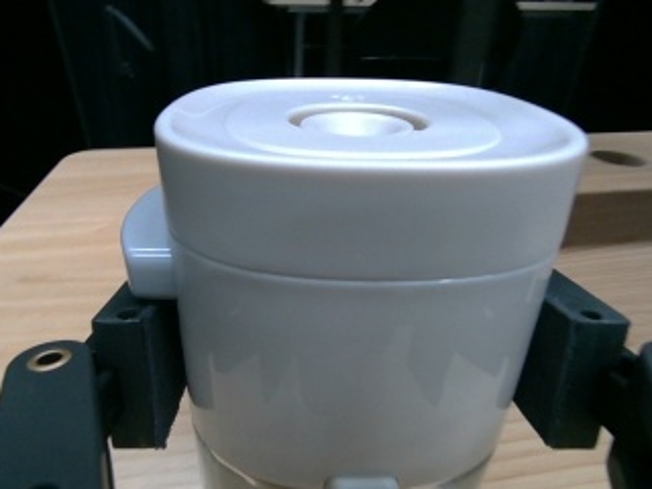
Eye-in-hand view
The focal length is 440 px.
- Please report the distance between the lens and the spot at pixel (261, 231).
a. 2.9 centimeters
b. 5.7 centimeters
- b
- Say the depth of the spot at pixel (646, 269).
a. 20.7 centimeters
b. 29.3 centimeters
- b
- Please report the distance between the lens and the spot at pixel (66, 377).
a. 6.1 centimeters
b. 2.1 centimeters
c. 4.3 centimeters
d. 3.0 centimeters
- a
